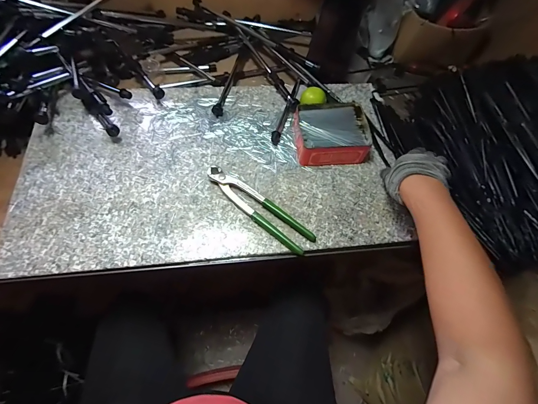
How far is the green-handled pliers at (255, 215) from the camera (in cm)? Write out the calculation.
Edge pixels: (213, 166), (310, 241)
Actual size across the view ≈ 19.3 cm
Apparent size = √((310 - 213)² + (241 - 166)²) = 123 px
Focal length ≈ 290 px
Distance = focal length · actual size / apparent size = 290 · 19.3 / 123 = 45.5 cm
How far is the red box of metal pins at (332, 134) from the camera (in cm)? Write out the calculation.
Edge pixels: (294, 134), (370, 134)
Actual size across the view ≈ 13.5 cm
Apparent size = 370 - 294 = 76 px
Distance = focal length · actual size / apparent size = 290 · 13.5 / 76 = 51.5 cm
